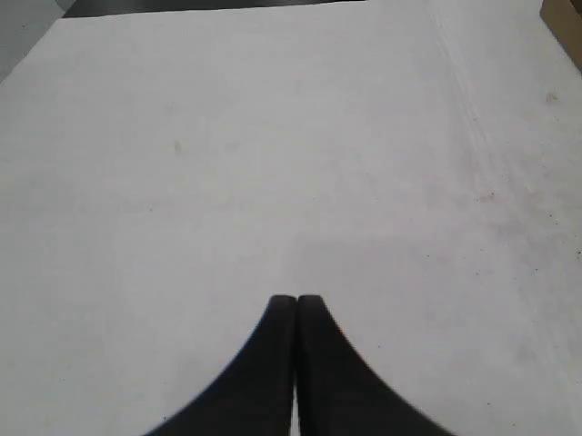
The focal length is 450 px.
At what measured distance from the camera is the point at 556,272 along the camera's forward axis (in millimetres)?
236

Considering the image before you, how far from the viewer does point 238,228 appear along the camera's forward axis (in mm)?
273

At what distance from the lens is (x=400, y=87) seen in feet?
1.196

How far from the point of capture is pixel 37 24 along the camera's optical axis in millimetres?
488

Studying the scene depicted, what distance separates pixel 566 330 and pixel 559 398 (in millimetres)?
34

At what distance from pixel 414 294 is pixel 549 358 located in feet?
0.211

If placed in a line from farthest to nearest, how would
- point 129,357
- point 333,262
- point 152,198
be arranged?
point 152,198 → point 333,262 → point 129,357

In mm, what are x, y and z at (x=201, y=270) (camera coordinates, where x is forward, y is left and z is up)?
(254, 51, -41)

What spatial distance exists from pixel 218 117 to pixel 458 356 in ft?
0.792

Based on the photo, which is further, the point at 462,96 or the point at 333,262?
the point at 462,96

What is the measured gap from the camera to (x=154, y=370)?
0.708 ft

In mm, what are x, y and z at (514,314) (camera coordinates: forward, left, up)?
(221, -108, -57)

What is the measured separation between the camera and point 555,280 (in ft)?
0.763

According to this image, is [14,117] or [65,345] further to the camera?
[14,117]

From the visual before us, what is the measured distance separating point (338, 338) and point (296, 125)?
0.861ft

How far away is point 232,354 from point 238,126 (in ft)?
0.599

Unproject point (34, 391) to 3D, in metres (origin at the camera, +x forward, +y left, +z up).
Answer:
(0.213, 0.121, -0.091)

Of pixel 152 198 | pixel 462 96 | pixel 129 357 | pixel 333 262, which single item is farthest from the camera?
pixel 462 96

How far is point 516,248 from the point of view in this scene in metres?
0.248

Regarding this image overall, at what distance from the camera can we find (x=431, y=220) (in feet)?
0.872

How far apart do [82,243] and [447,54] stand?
0.327m

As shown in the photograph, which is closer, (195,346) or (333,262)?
(195,346)

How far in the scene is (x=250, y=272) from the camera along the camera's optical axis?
0.250 metres
